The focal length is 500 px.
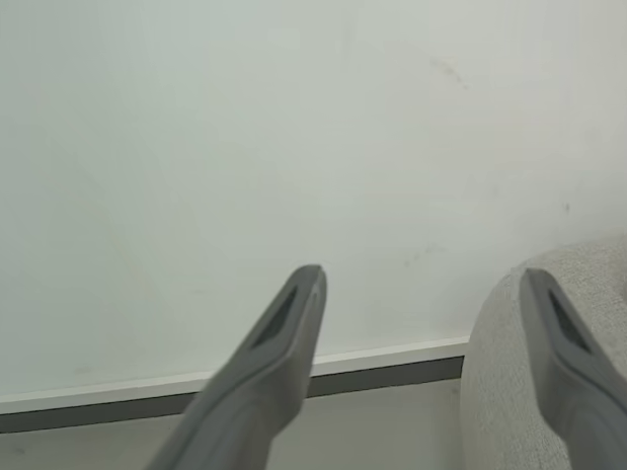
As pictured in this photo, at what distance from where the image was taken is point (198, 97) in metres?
0.566

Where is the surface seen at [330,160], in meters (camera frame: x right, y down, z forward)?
(0.020, -0.085, 0.575)

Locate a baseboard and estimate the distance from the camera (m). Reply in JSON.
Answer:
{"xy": [85, 409], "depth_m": 0.789}

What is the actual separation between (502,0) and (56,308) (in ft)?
2.154

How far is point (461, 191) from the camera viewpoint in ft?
1.867

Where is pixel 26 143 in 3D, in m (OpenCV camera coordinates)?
(-0.306, -0.099, 0.615)

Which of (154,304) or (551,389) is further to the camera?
(154,304)

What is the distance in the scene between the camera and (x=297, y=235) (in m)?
0.624

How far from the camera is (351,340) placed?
2.254 feet

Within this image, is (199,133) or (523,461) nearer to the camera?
(523,461)

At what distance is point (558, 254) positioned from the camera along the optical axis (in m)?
0.346

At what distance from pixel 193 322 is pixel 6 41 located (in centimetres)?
36.9

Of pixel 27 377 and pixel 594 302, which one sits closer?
pixel 594 302

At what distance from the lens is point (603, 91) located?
0.493 m

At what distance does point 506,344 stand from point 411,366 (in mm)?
399

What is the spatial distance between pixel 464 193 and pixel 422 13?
20.3 cm

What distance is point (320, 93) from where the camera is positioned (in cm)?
54.3

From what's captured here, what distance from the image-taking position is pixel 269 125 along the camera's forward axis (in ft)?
1.860
